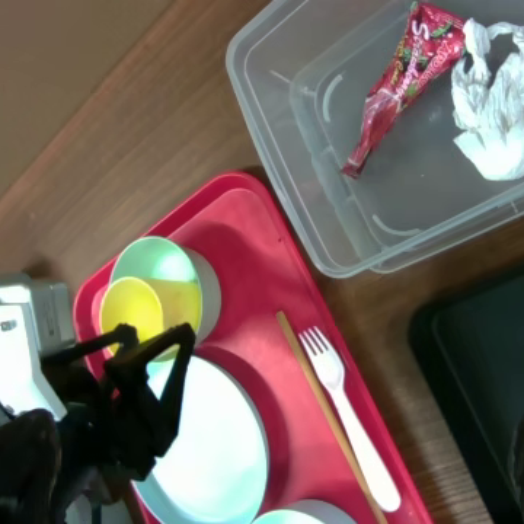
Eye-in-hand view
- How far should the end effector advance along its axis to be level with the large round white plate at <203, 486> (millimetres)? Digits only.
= 264
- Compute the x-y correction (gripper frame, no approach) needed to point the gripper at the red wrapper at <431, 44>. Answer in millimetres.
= 105 to the right, 72 up
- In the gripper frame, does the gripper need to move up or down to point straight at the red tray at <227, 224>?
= down
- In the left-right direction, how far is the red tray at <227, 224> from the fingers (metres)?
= 0.056 to the left
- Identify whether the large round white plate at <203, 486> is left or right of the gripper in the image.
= left
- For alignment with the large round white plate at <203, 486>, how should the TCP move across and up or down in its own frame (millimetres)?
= 83 to the left, 332 down
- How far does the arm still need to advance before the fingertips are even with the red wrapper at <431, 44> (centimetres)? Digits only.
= 30.5
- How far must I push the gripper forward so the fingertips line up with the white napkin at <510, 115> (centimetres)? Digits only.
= 23.9
